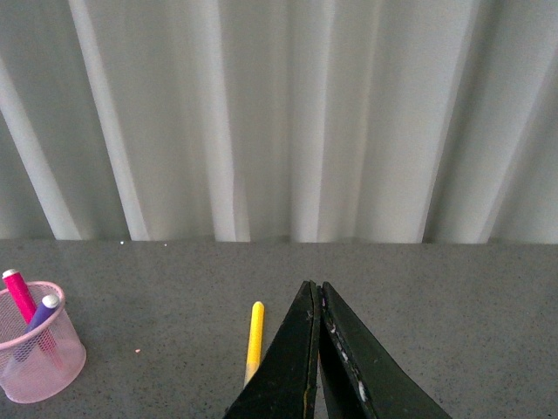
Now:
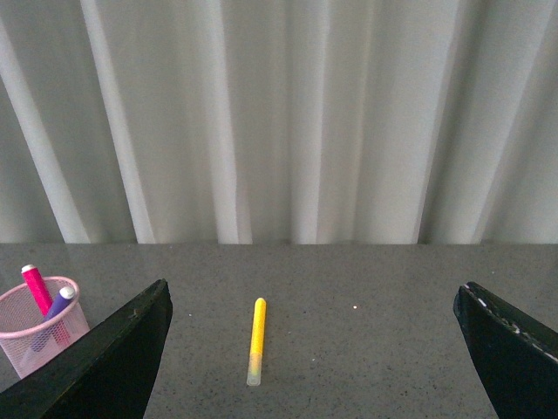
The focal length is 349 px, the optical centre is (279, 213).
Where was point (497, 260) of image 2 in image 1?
[505, 261]
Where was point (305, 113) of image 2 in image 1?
[307, 106]
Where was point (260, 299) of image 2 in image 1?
[257, 303]
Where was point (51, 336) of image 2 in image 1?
[35, 346]
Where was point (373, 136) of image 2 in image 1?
[378, 130]
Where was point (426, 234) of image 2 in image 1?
[431, 233]
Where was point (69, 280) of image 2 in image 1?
[54, 285]
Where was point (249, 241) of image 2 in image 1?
[247, 238]
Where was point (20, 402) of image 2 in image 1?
on the gripper
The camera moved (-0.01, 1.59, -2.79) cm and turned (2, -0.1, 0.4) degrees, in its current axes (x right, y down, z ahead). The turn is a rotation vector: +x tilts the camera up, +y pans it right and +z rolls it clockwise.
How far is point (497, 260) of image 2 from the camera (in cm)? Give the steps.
Same point in image 1: (505, 261)
Lens distortion: small
Corrected for the turn = (505, 261) rotated by (-2, 0.1, -0.4) degrees = (507, 272)
Shift in y = 272 − 260 = 12 px
Pixels from centre = 272 − 213 = 59 px
Depth = (focal length × move down − pixels from centre × move ahead) / shift = (349 × 1.59 − 59 × (-2.79)) / 12 = (554.91 − (-164.61)) / 12 = 719.52 / 12 = 60.0 cm
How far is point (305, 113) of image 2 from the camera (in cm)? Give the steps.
Same point in image 1: (307, 106)
Lens distortion: small
Corrected for the turn = (307, 106) rotated by (-2, 0.1, -0.4) degrees = (307, 119)
Shift in y = 119 − 113 = 6 px, too small to triangulate
Depth ≈ 54.7 cm
